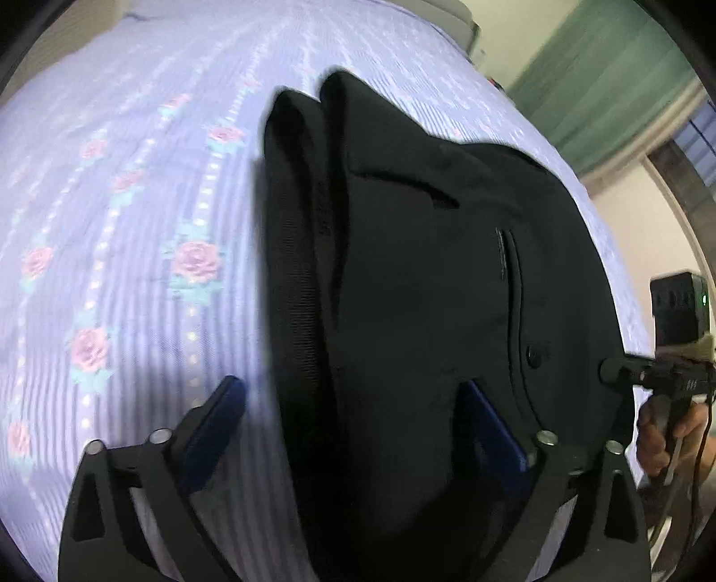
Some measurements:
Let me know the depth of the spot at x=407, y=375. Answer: 9.7 cm
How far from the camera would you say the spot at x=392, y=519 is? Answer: 7.5 cm
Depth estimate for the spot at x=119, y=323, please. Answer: 8.1 cm
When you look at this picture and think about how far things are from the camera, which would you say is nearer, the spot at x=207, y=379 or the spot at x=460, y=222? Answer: the spot at x=207, y=379
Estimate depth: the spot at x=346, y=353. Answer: 9.1 cm
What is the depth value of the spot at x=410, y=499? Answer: 8.0 cm
